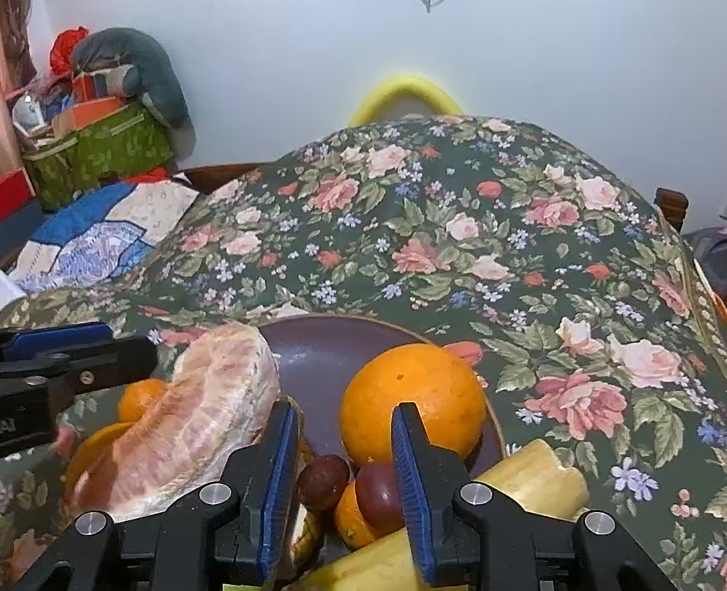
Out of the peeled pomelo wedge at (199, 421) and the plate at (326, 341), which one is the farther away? the plate
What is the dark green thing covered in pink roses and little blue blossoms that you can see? A floral cloth
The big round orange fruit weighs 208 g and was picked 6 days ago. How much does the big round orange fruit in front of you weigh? The big round orange fruit weighs 208 g.
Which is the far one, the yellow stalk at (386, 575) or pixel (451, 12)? pixel (451, 12)
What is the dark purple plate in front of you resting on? The flowered cloth
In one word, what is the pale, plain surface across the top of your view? Wall
